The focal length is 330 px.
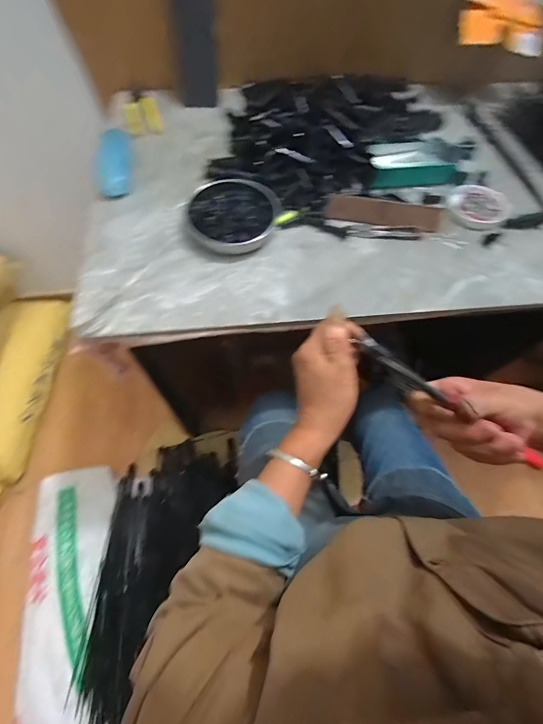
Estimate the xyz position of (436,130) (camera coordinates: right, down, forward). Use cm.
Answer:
(34.1, -47.9, 69.2)

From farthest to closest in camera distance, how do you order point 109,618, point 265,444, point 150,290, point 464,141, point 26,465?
point 26,465 > point 109,618 > point 464,141 > point 265,444 > point 150,290

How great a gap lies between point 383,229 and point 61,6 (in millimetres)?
720

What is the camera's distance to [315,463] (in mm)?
307

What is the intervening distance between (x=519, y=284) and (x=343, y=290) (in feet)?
0.928

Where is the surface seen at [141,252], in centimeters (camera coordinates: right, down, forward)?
(-19.7, -16.5, 50.5)

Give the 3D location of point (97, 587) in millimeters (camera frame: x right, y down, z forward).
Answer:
(-503, 653, 965)

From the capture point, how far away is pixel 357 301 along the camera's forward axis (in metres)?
0.470

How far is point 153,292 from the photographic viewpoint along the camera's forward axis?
0.476 m

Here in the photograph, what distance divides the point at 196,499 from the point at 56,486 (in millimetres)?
455

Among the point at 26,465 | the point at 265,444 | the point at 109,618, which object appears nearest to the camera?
the point at 265,444

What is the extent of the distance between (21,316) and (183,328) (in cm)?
108.7

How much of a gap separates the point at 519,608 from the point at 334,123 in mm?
694

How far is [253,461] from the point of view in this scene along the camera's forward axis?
0.550 meters

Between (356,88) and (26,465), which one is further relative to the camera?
(26,465)

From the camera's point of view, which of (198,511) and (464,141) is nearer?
(464,141)

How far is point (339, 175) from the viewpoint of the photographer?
0.586 meters

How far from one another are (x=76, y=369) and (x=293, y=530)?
1.224 m

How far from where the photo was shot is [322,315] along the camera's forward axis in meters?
0.465

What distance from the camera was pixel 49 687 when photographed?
0.856 meters

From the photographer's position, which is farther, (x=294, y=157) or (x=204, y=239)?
(x=294, y=157)

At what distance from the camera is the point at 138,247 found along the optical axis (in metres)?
0.510

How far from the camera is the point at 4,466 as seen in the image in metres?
1.020
